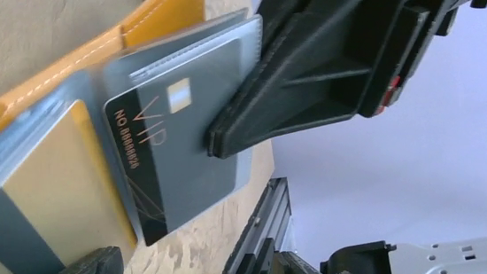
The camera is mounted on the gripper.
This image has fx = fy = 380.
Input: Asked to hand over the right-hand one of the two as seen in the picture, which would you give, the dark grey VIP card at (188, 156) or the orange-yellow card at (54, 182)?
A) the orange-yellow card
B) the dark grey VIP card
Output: B
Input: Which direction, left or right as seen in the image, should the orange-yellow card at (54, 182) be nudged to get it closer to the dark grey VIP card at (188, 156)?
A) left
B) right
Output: B
